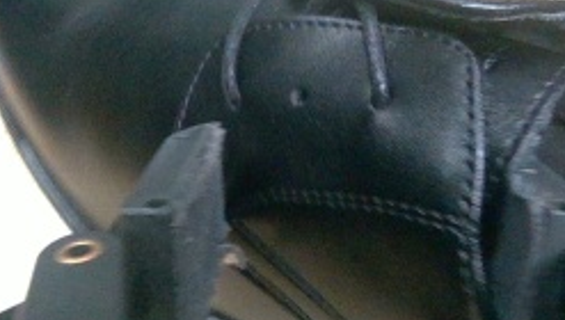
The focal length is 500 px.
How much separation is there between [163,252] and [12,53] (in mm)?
140

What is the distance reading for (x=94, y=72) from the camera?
0.502ft

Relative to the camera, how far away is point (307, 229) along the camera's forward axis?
98 mm

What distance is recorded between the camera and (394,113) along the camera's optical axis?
91mm

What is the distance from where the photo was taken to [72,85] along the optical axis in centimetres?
15.8

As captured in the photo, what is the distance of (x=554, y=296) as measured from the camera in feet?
0.248

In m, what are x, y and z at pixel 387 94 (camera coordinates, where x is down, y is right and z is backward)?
(-0.012, 0.020, -0.092)

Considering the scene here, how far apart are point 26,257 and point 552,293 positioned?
16.0 centimetres

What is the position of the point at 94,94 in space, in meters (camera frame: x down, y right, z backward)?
(-0.020, -0.057, -0.151)

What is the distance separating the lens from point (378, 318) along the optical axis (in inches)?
3.82

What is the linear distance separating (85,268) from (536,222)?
0.064m

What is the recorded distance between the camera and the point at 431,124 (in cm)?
8.9

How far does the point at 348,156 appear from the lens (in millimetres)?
94

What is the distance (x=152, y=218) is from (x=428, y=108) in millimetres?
52

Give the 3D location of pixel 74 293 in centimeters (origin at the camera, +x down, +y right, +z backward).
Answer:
(1.6, -2.5, -6.1)

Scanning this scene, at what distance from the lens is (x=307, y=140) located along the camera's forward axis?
0.098 meters
